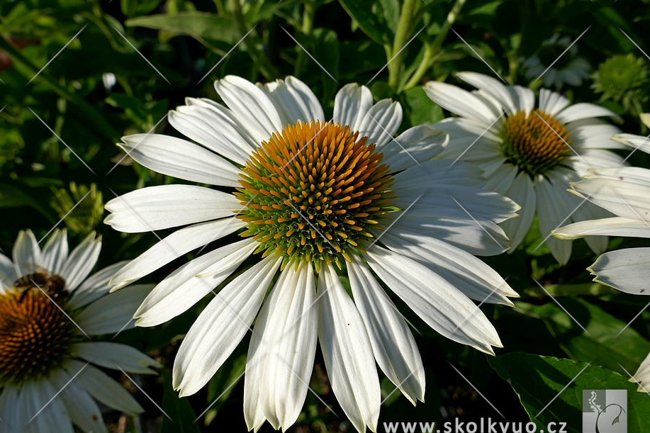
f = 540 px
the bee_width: 0.6 cm
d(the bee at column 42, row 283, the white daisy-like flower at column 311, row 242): 8.4 cm
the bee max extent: 1.5 cm
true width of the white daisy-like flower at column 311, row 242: 9.2 cm
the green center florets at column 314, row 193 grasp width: 3.5 cm
